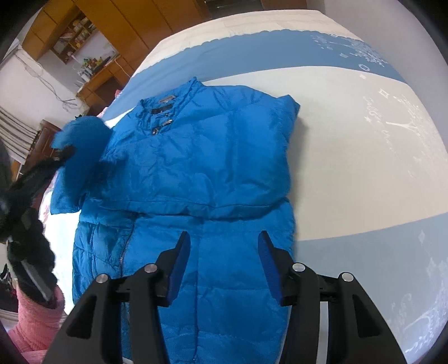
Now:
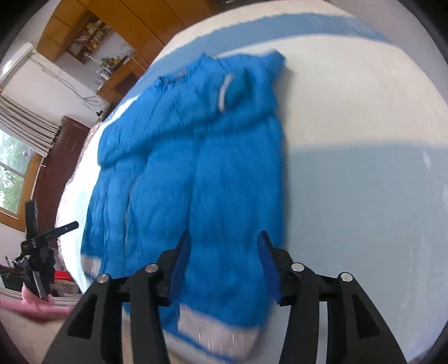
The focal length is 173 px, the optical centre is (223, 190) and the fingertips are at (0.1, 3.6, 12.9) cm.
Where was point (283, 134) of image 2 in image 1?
[294, 221]
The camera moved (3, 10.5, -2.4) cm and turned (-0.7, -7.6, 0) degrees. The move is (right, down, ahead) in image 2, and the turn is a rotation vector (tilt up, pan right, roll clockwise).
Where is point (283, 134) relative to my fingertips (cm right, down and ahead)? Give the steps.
Match in image 1: (294, 221)
Lens distortion: too large to triangulate
Depth ~ 18.7 cm
Right of the camera ~ 7.0 cm
Down from the camera ~ -6.6 cm
Offset = (right, down, depth) - fingertips = (7.0, -6.6, 18.7) - (0.1, 3.6, 12.9) = (6.9, -10.2, 5.8) cm
Would the fingertips close on that exact spot? no
